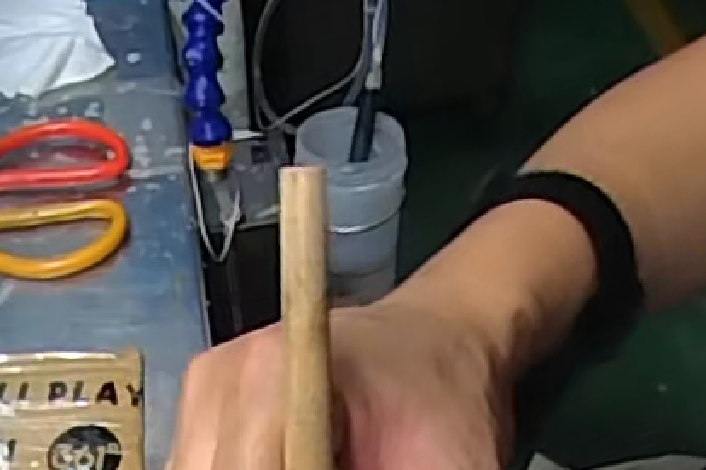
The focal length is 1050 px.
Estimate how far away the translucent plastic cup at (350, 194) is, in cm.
72.7
